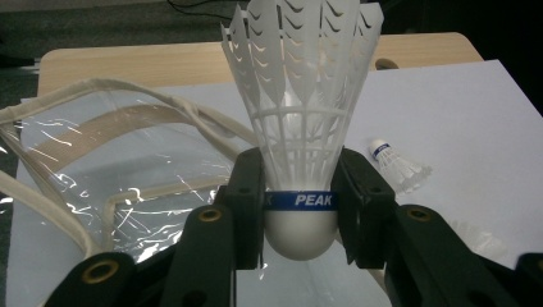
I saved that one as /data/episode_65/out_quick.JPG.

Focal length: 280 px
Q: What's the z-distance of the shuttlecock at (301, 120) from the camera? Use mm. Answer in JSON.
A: {"estimate_mm": 75}
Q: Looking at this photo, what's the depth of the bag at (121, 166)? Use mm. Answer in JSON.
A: {"estimate_mm": 316}
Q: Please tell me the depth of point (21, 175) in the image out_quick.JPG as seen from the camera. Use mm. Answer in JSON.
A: {"estimate_mm": 289}
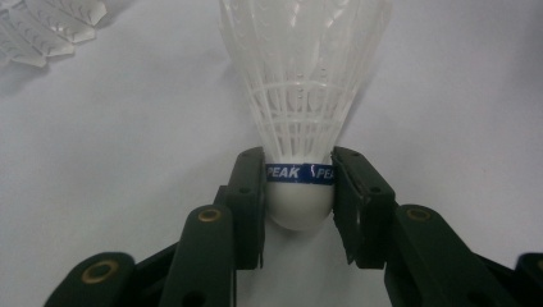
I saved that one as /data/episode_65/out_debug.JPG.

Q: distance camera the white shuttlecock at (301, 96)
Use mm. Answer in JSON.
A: {"estimate_mm": 77}
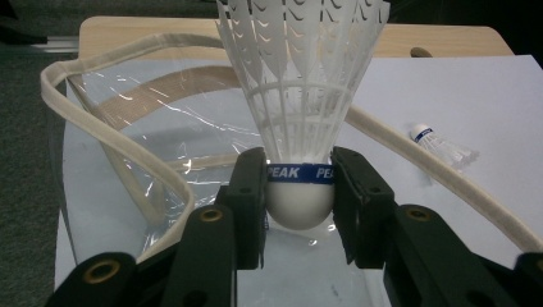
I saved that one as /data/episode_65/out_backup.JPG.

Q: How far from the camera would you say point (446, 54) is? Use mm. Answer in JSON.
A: {"estimate_mm": 531}
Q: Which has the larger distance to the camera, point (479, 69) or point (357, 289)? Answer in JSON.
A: {"estimate": "point (479, 69)"}
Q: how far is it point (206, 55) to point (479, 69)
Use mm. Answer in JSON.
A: {"estimate_mm": 479}
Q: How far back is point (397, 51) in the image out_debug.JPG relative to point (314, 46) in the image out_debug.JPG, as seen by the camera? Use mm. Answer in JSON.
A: {"estimate_mm": 80}
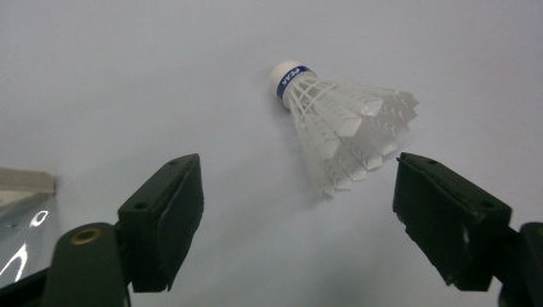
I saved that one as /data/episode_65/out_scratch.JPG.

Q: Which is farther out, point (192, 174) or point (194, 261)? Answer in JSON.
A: {"estimate": "point (194, 261)"}
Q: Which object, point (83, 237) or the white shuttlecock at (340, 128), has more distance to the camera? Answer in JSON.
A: {"estimate": "white shuttlecock at (340, 128)"}
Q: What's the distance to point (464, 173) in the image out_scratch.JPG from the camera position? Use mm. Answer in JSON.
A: {"estimate_mm": 173}
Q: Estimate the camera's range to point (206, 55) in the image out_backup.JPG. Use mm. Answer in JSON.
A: {"estimate_mm": 372}
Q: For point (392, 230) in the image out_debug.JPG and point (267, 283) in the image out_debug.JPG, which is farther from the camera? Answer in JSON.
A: {"estimate": "point (267, 283) in the image out_debug.JPG"}
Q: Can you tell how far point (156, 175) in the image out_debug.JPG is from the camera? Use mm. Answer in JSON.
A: {"estimate_mm": 107}
